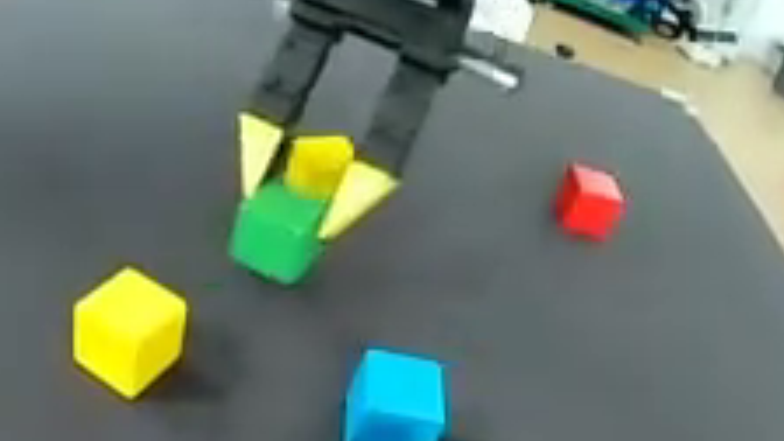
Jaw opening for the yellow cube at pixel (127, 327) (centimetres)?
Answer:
4.1
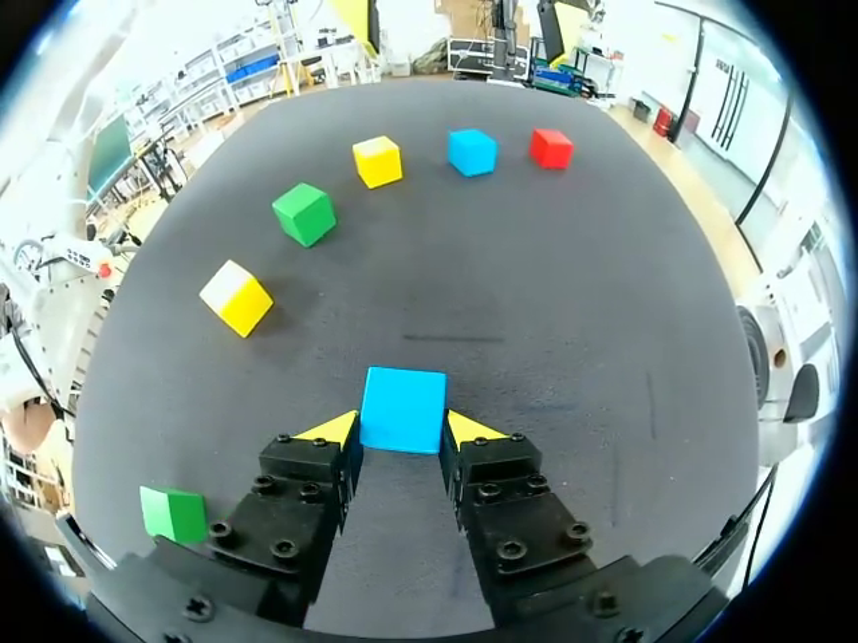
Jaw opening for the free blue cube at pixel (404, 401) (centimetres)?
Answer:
2.9
